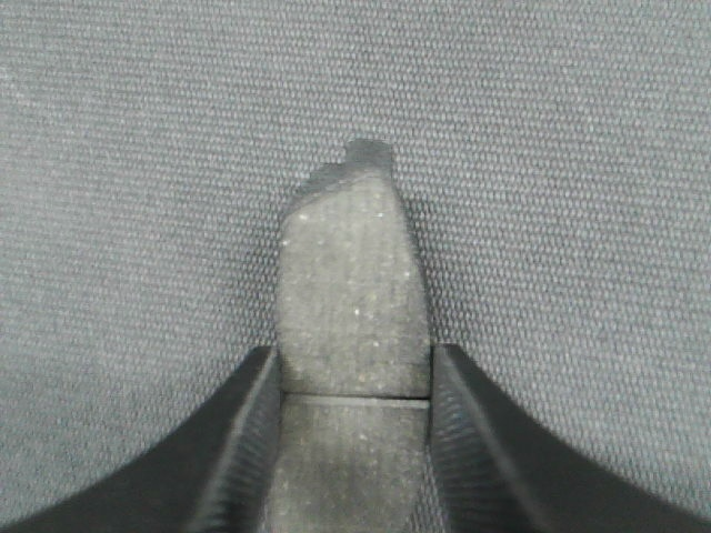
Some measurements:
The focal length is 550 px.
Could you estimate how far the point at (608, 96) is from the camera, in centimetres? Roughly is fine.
~15 centimetres.

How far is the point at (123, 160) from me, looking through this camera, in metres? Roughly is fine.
~0.17 metres.

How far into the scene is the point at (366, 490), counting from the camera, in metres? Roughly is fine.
~0.11 metres.

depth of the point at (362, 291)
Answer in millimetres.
~77 millimetres.

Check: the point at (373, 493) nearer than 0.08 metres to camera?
No.

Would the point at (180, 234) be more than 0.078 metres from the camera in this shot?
Yes.

